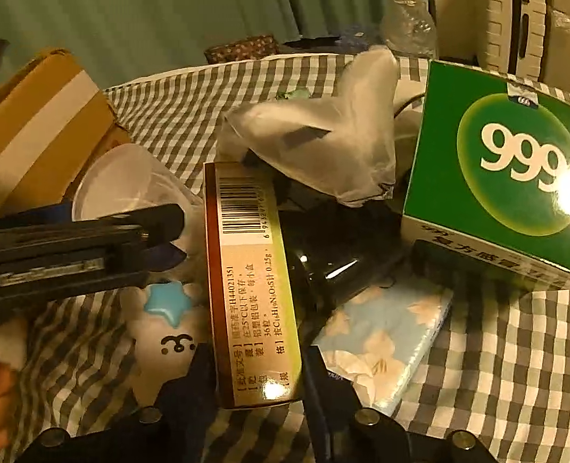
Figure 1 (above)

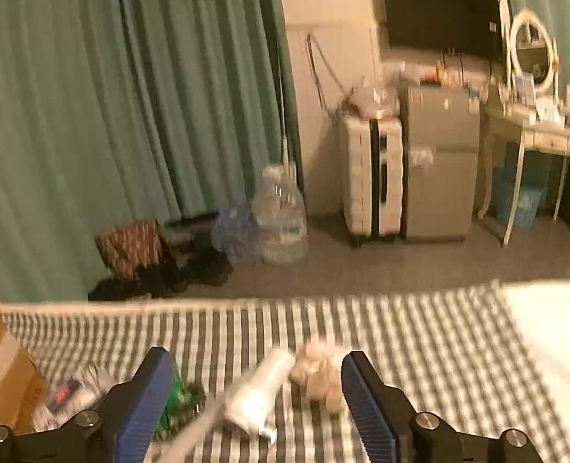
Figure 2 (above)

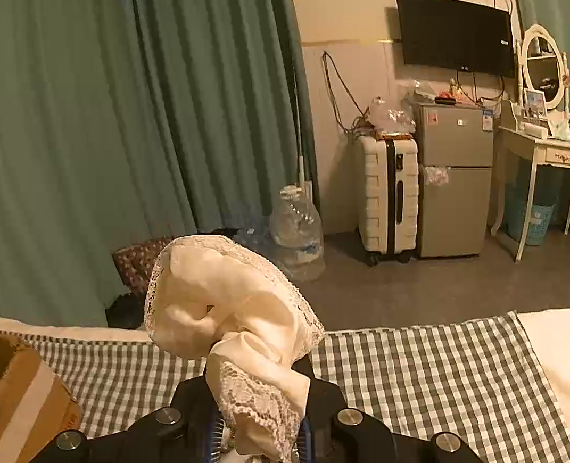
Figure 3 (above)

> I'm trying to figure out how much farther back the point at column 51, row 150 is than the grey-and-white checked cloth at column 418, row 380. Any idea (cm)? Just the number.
67.2
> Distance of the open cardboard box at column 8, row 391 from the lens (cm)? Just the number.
21.7
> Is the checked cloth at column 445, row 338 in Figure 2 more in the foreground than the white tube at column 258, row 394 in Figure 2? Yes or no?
No
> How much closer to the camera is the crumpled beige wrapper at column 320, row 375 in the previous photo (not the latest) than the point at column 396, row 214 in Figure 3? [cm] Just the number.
126.1
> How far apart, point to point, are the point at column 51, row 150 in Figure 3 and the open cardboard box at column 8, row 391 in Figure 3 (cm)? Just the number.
112.7
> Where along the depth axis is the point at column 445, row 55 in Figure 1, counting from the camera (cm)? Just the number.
149.1
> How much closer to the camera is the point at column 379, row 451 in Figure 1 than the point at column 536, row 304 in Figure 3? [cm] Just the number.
116.1
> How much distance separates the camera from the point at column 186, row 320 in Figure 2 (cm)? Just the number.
40.5
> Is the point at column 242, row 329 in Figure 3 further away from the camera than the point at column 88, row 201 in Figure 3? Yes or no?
No
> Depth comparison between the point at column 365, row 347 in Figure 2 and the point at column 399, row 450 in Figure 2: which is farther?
point at column 365, row 347 in Figure 2
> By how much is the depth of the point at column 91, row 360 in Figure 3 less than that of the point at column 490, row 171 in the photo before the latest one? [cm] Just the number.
126.2
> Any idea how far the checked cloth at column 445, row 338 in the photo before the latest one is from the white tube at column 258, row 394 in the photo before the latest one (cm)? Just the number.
23.2
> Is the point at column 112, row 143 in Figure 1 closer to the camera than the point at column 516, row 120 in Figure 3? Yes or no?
Yes
